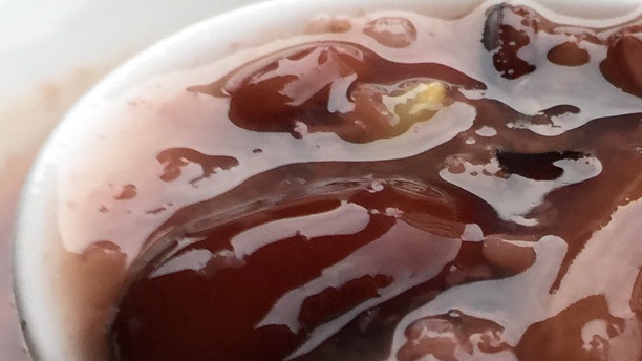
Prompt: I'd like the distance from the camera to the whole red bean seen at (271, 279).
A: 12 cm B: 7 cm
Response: A

